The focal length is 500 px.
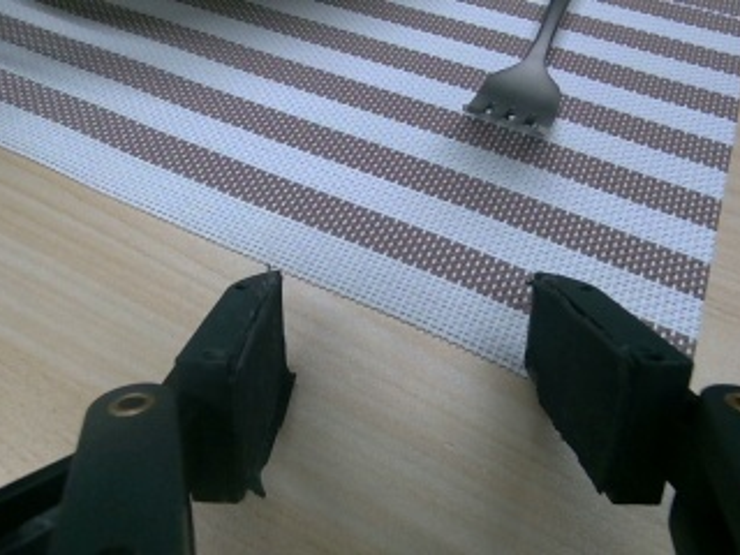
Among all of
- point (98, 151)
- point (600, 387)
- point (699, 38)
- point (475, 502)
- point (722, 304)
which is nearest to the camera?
point (600, 387)

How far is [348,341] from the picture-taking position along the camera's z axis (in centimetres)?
11.3

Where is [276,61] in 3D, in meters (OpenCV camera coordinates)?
(-0.031, -0.071, 0.164)

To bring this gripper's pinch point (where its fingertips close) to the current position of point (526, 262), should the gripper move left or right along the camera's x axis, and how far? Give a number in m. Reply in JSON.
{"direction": "right", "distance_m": 0.031}

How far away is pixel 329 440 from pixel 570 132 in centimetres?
11.1

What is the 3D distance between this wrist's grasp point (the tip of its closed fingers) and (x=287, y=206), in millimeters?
43

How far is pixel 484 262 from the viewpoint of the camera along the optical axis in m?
0.124

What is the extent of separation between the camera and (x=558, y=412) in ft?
0.274

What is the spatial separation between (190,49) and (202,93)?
24 millimetres

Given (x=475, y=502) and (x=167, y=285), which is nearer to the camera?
(x=475, y=502)

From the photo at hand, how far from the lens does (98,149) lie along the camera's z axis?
0.143 m

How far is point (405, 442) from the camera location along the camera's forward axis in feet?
0.335

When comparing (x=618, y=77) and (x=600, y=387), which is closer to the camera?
(x=600, y=387)

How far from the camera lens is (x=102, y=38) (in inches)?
6.69

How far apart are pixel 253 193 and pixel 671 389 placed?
0.348 ft

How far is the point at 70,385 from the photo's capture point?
10.8 centimetres

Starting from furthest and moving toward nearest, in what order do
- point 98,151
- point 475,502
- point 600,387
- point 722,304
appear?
point 98,151 → point 722,304 → point 475,502 → point 600,387

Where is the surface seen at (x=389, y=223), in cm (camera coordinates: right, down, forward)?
(0.5, -1.4, 13.0)

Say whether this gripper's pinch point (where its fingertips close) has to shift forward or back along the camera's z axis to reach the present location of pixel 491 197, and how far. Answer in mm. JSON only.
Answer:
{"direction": "forward", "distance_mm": 22}

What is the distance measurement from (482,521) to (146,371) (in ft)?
0.249

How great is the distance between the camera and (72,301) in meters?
0.118

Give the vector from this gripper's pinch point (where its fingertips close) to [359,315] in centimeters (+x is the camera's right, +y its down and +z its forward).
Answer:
(-1.0, 0.2, 0.4)

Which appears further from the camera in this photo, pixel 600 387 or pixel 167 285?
pixel 167 285

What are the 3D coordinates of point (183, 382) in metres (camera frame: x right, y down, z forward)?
(-0.023, 0.013, 0.063)

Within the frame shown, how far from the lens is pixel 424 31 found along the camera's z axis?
6.82 inches

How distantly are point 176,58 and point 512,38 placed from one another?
0.113 metres

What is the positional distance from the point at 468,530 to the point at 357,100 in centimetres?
12.0
